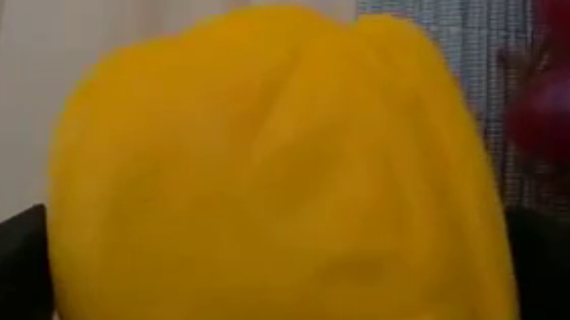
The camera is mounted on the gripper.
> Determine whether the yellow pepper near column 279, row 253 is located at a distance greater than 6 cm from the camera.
yes
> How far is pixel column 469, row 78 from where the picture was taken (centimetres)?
Somewhere near 16 cm.
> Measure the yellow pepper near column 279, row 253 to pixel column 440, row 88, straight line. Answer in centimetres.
It's about 3 cm.
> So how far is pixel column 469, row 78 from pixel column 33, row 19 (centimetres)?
It's about 10 cm.
